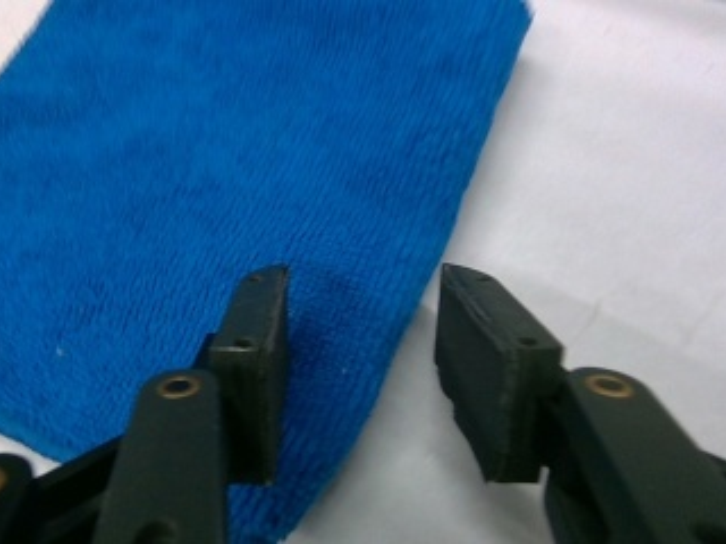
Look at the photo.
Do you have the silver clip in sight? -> No.
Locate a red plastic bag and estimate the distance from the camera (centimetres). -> I can't spot any red plastic bag.
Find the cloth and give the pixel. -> column 182, row 193
